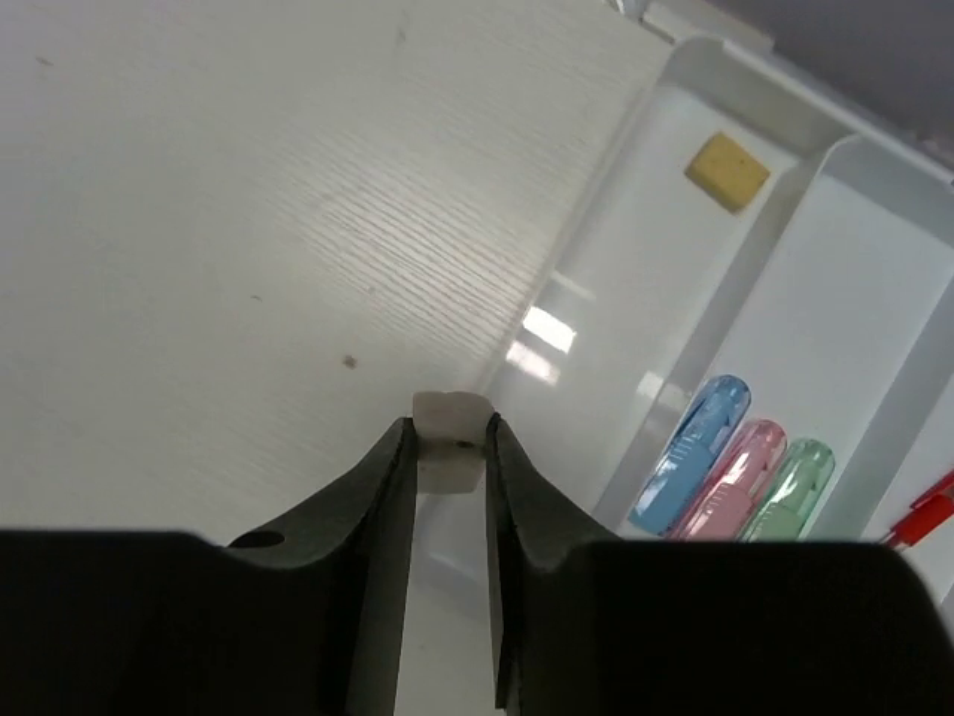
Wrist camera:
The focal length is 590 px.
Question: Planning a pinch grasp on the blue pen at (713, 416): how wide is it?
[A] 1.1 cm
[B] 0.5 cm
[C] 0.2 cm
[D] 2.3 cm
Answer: [D]

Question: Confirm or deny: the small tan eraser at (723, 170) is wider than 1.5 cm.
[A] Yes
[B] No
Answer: [A]

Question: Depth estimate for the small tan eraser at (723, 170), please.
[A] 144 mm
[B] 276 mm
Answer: [B]

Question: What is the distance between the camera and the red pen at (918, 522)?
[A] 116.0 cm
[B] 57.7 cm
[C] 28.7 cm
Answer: [C]

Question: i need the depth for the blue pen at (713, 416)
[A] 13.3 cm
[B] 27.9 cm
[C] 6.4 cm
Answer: [B]

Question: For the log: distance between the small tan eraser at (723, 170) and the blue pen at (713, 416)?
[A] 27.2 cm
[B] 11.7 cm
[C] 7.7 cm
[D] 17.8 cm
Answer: [B]

